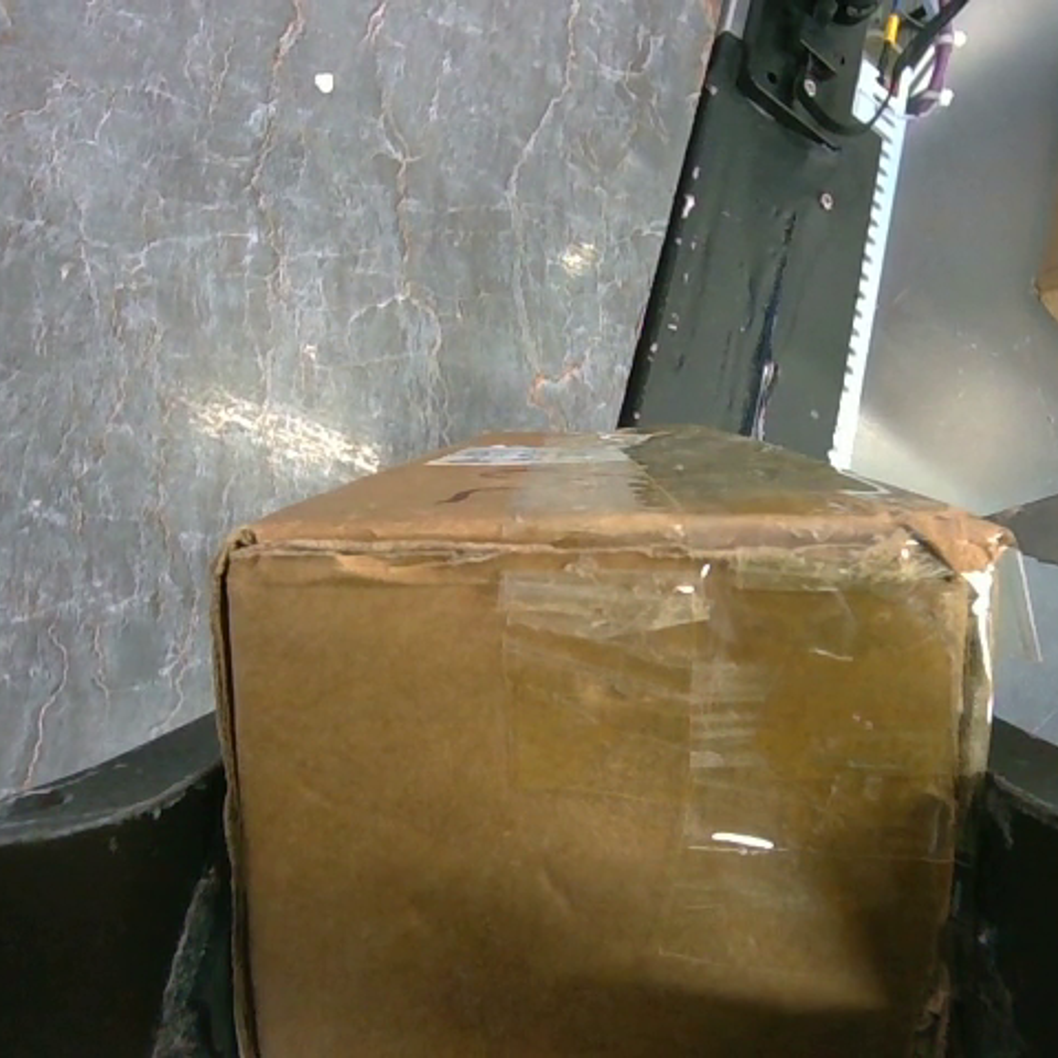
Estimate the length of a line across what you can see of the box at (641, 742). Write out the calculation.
True size ≈ 7.0 cm
Opposite edges: (223, 742), (986, 742)
Apparent size = 986 - 223 = 763 px
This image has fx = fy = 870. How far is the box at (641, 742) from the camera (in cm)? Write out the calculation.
Distance = focal length × true size / apparent size = 870 × 7.0 / 763 = 8.0 cm
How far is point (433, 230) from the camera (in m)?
0.323
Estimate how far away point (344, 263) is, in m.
0.303
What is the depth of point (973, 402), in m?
0.498
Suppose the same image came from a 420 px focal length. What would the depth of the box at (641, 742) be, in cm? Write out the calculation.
Distance = focal length × true size / apparent size = 420 × 7.0 / 763 = 3.9 cm
